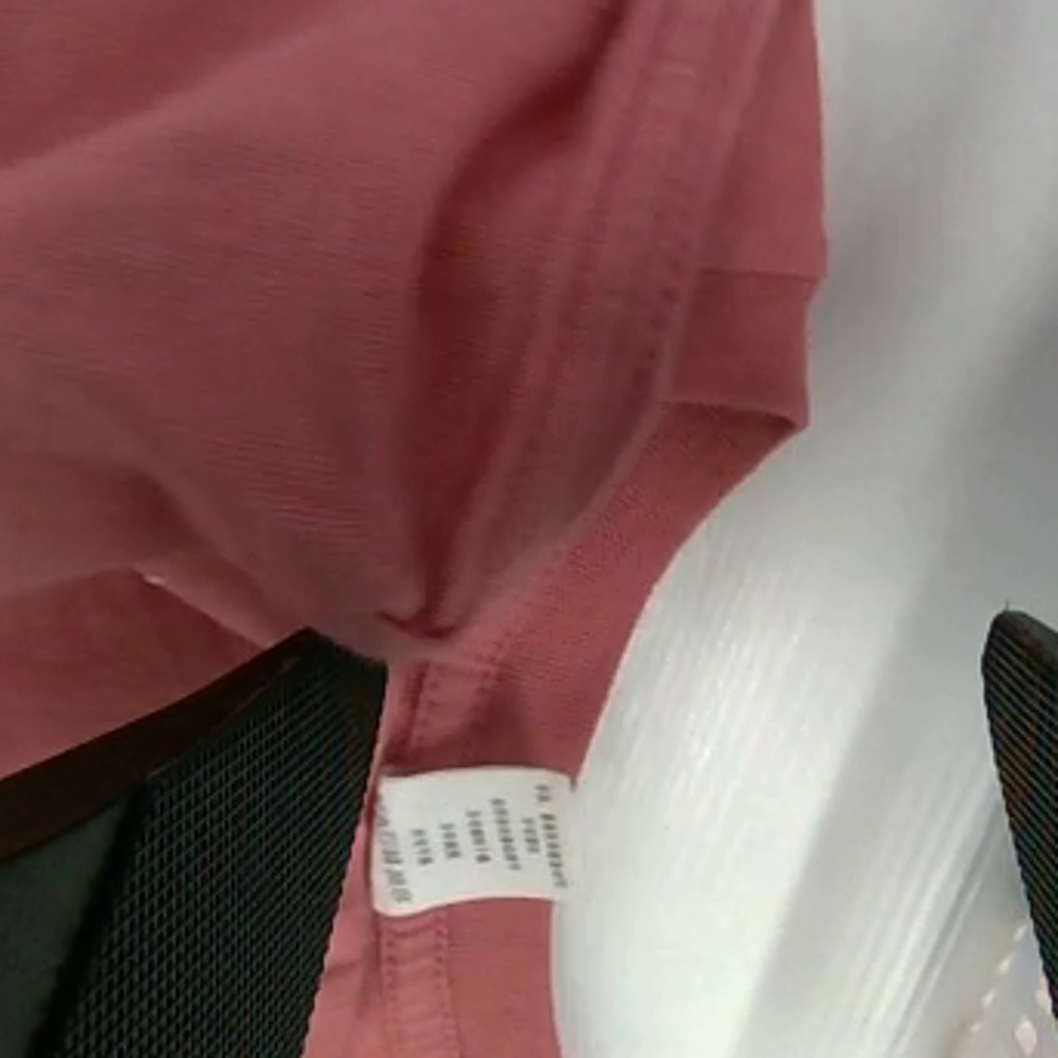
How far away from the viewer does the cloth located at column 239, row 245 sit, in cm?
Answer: 10.9 centimetres.
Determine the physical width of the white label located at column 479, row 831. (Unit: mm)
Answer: It measures about 28 millimetres.
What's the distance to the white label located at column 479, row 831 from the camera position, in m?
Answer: It's roughly 0.177 metres from the lens.
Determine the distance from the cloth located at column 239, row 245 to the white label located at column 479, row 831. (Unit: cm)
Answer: Straight line: 9.9 centimetres.
